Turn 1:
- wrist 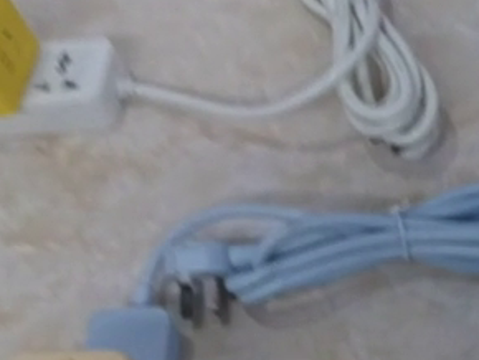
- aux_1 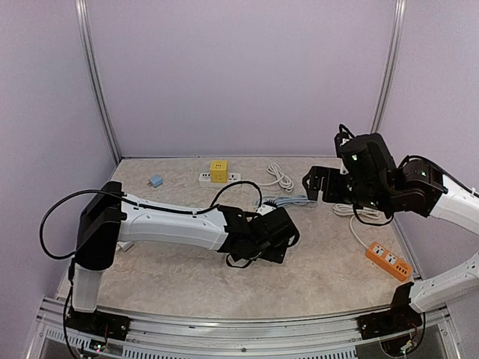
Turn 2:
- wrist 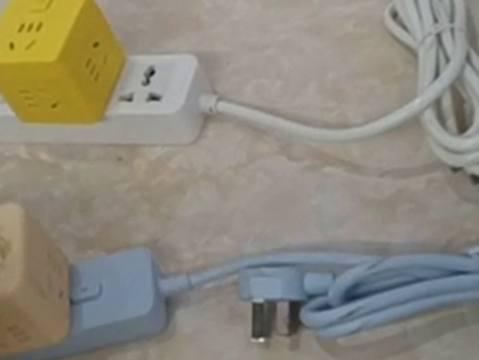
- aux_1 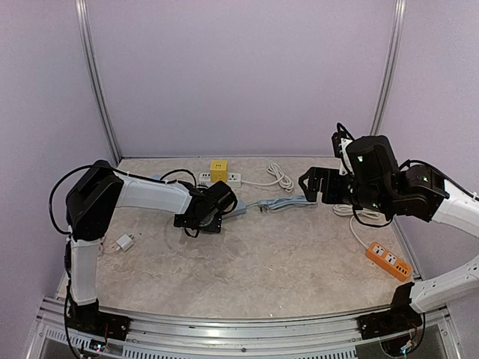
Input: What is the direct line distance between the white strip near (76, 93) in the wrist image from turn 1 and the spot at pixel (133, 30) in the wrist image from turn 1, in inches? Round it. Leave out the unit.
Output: 3
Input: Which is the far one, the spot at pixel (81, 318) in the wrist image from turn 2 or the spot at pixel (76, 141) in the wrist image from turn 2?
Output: spot at pixel (76, 141) in the wrist image from turn 2
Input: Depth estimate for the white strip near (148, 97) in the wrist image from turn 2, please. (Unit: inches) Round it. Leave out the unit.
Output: 20
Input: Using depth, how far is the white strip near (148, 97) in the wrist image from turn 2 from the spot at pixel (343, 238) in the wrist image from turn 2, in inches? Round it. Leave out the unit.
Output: 6
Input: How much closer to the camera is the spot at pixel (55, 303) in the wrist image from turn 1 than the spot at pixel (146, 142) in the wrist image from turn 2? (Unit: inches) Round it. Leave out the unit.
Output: 3
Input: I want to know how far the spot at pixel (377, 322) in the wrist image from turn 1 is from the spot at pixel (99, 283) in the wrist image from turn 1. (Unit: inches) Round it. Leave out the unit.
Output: 6
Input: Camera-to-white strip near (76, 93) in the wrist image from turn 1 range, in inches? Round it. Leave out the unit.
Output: 20
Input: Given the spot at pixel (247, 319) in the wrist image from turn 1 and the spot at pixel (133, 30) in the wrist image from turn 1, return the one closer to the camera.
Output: spot at pixel (247, 319) in the wrist image from turn 1
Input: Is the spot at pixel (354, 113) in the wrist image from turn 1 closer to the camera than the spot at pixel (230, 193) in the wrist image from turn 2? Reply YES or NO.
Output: YES
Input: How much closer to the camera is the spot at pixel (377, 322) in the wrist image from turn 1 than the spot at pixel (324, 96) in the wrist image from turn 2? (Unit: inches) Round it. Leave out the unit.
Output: 4
